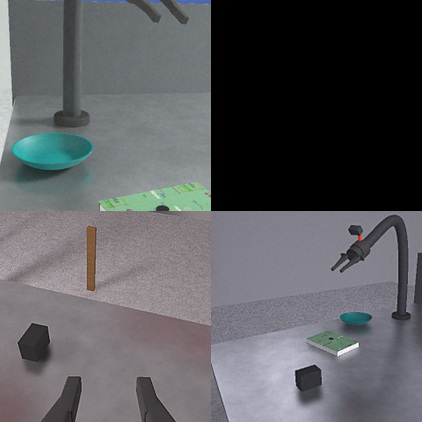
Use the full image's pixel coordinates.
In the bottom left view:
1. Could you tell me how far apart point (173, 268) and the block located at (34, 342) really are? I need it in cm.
259 centimeters.
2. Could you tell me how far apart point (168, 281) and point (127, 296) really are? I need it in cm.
56 centimeters.
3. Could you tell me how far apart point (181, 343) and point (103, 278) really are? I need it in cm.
204 centimeters.
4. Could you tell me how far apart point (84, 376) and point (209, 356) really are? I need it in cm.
30 centimeters.
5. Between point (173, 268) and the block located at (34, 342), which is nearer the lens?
The block located at (34, 342).
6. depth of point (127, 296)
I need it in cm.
232 centimeters.
